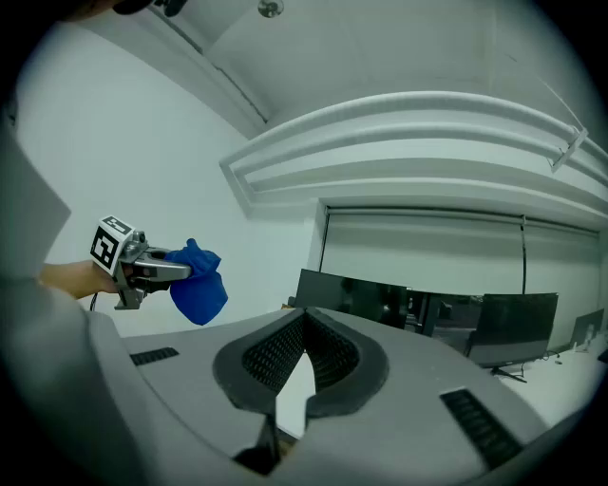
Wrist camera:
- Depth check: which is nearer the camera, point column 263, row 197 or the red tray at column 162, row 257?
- I can't see the red tray here.
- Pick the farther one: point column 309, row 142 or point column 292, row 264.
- Point column 292, row 264
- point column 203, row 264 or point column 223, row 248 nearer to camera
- Point column 203, row 264
